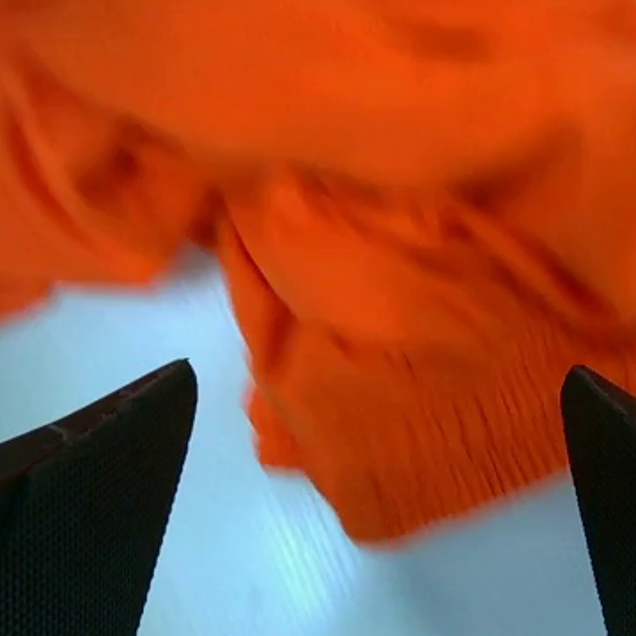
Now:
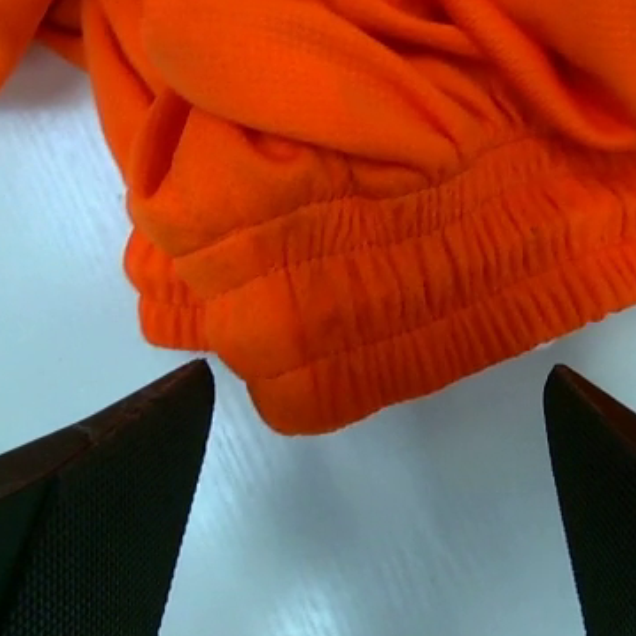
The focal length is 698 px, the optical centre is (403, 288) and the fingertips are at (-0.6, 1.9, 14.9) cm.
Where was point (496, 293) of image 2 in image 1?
[522, 438]
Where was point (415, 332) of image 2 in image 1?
[456, 469]
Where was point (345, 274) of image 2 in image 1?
[408, 430]
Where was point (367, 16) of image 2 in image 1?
[421, 249]
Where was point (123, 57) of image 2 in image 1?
[246, 255]
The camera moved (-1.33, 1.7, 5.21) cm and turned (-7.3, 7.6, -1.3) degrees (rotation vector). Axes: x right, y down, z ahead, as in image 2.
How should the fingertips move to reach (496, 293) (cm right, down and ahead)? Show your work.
Match in image 1: (522, 438)
Lens distortion: small
Without the rotation = (522, 438) rotated by (7.3, -7.6, 1.3) degrees = (425, 347)
Disparity in x = 425 − 496 = -71 px
Pixels from centre = 425 − 403 = 22 px
Depth = (focal length × move right − pixels from centre × move ahead) ÷ disparity = (698 × (-1.33) − 22 × 5.21) ÷ (-71) = (-928.34 − 114.62) ÷ (-71) = -1042.96 ÷ (-71) = 14.7 cm
Right of the camera = (x − centre x) × depth ÷ focal length = (496 − 403) × 14.7 ÷ 698 = 2.0 cm
Down from the camera = (y − centre y) × depth ÷ focal length = (293 − 288) × 14.7 ÷ 698 = 0.1 cm
Offset = (right, down, depth) − fingertips = (2.0, 0.1, 14.7) − (-0.6, 1.9, 14.9) = (2.6, -1.8, -0.2) cm
Between the fingers? maybe
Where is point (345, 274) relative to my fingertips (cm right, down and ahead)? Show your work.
Match in image 1: (408, 430)
Lens distortion: small
Without the rotation = (408, 430) rotated by (7.3, -7.6, 1.3) degrees = (313, 339)
Disparity in y = 339 − 274 = 65 px
Pixels from centre = 339 − 288 = 51 px
Depth = (focal length × move down − pixels from centre × move ahead) ÷ disparity = (698 × 1.7 − 51 × 5.21) ÷ 65 = (1186.6 − 265.71) ÷ 65 = 920.89 ÷ 65 = 14.2 cm
Right of the camera = (x − centre x) × depth ÷ focal length = (345 − 403) × 14.2 ÷ 698 = -1.2 cm
Down from the camera = (y − centre y) × depth ÷ focal length = (274 − 288) × 14.2 ÷ 698 = -0.3 cm
Offset = (right, down, depth) − fingertips = (-1.2, -0.3, 14.2) − (-0.6, 1.9, 14.9) = (-0.6, -2.2, -0.7) cm
Between the fingers? no
